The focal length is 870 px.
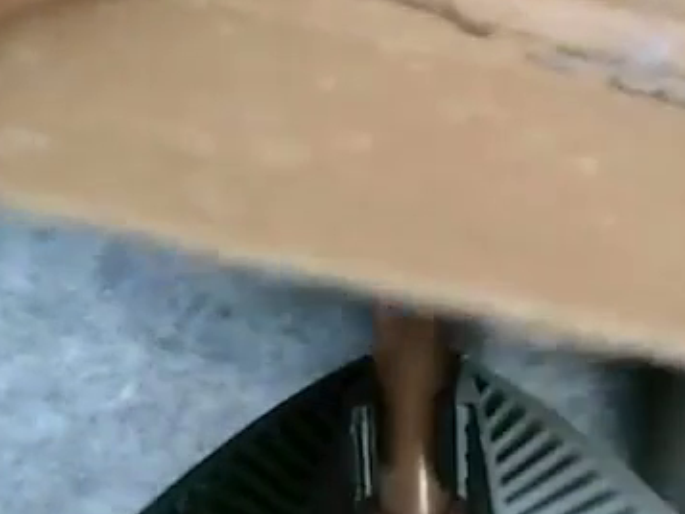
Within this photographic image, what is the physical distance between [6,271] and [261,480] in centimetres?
4.4

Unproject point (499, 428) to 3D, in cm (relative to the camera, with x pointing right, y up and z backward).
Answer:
(1.9, -2.0, -10.2)

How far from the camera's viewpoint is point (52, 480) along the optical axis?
0.426 ft

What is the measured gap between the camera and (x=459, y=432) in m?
0.107

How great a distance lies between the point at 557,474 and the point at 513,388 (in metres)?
0.017

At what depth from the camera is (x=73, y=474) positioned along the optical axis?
12.9 cm

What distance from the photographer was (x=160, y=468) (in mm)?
127

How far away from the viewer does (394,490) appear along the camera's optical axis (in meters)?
0.117

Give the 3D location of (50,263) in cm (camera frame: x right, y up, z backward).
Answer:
(-3.6, -0.1, -11.3)

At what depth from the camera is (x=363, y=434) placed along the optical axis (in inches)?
4.43

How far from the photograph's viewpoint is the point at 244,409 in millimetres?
122

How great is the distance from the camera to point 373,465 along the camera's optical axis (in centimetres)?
11.6

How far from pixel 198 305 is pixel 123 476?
1.24 inches

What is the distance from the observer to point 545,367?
0.117 metres

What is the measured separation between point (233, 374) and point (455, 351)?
0.030 meters

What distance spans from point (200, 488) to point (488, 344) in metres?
0.043

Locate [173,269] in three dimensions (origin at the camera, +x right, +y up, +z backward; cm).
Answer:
(-2.1, -0.2, -11.3)
